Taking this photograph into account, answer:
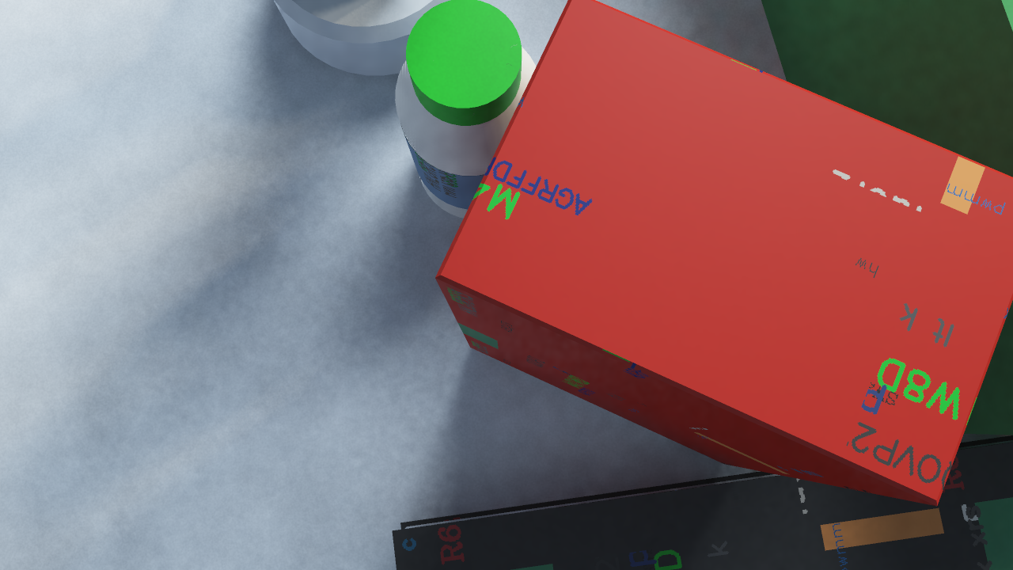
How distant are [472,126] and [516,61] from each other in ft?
0.07

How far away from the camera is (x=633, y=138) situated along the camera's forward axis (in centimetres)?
15.7

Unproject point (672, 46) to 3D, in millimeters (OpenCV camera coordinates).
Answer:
(31, -45, 159)

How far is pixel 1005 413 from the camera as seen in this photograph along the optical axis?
0.23 m

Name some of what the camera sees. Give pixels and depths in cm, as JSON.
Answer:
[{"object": "box", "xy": [736, 260], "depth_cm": 15.3}]

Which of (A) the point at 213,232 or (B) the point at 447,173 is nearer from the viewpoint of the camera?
(B) the point at 447,173

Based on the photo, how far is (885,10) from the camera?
0.24 meters

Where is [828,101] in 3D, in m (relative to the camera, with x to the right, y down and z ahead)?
(0.060, -0.034, 0.158)

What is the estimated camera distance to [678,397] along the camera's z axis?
0.536ft

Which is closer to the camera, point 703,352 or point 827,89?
point 703,352

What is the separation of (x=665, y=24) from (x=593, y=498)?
0.18 metres

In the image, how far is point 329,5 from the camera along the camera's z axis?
0.925 ft

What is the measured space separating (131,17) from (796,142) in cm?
26.5

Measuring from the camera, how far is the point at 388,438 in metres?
0.29

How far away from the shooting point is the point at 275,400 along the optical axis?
0.30m

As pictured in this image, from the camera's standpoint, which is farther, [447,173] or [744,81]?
[447,173]

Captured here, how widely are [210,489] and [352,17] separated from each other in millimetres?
168

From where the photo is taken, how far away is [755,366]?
150 mm
